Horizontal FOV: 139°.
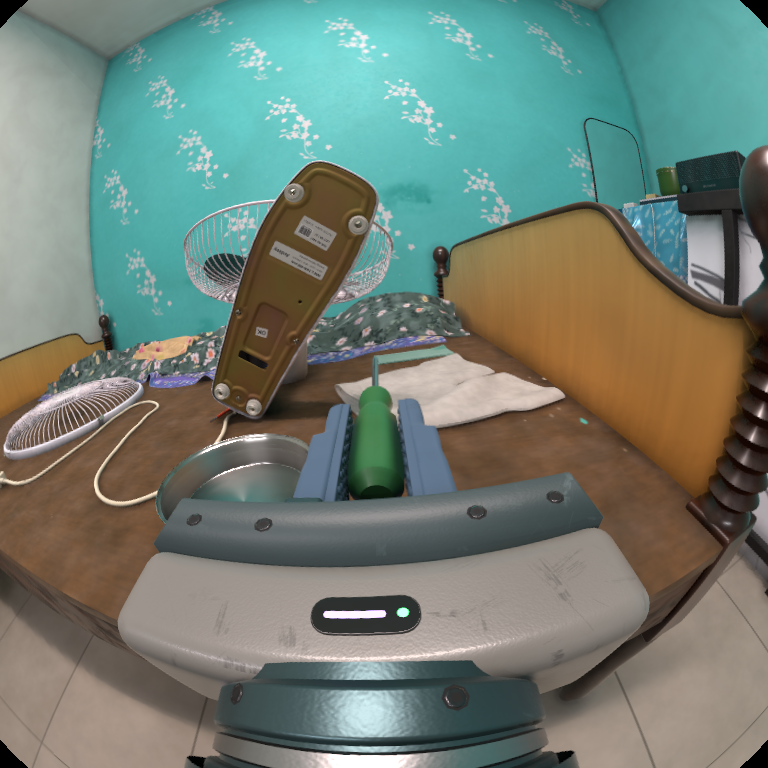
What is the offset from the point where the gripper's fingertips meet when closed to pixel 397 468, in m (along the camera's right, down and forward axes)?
(0.009, 0.014, -0.048)

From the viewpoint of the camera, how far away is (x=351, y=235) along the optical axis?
0.340 m

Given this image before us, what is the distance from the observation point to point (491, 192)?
120.3cm

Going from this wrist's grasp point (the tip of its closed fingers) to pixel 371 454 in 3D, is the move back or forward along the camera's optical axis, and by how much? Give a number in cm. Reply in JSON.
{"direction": "back", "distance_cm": 4.6}

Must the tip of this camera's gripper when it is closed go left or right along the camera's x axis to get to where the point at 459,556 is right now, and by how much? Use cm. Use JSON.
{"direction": "right", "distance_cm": 2.0}

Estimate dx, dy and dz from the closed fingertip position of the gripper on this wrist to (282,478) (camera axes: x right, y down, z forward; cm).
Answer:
(-9.3, 7.3, 11.9)

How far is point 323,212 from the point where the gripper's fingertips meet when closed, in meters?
0.281

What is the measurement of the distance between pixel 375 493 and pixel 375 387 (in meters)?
0.080

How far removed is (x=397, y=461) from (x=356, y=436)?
0.91 inches

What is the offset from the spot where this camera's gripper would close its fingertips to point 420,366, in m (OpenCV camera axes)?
(0.073, -0.051, 0.428)

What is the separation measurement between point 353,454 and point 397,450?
18 mm

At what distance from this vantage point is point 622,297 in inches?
10.78

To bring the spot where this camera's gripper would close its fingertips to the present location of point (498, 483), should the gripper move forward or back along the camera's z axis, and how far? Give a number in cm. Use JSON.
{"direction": "forward", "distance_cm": 10.1}

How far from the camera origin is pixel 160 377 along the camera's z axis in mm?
747

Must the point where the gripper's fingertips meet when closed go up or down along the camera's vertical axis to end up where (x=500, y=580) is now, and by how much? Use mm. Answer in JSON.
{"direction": "down", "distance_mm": 18}

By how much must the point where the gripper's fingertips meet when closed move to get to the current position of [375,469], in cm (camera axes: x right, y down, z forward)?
(0.1, 1.2, -5.4)

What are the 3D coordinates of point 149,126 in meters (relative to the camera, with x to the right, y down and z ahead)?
(-1.294, -1.421, 0.970)

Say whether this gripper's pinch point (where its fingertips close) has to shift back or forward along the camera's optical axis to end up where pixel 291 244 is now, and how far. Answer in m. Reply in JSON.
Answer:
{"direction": "forward", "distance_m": 0.179}

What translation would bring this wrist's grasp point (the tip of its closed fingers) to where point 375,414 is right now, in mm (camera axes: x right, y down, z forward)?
(0, -4, -15)

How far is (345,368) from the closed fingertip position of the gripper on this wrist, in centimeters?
50.3
